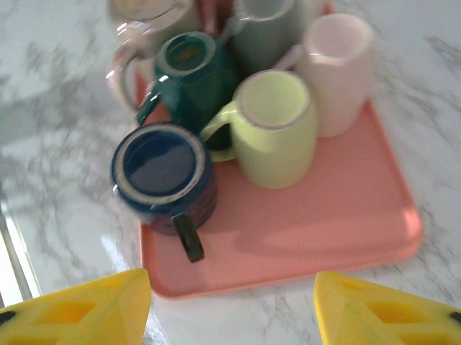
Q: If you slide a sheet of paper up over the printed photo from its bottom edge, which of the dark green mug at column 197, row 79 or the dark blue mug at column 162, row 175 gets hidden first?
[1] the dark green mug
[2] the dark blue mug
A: [2]
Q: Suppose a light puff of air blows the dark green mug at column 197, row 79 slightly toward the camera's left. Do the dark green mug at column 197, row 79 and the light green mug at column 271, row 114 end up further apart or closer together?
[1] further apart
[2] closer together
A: [1]
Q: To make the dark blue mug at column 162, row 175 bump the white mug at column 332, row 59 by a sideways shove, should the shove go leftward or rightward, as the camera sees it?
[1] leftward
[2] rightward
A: [2]
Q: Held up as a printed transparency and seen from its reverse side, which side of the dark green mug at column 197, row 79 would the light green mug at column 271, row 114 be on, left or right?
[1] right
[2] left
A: [2]
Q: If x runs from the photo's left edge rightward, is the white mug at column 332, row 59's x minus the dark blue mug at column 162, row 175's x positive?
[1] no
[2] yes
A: [2]
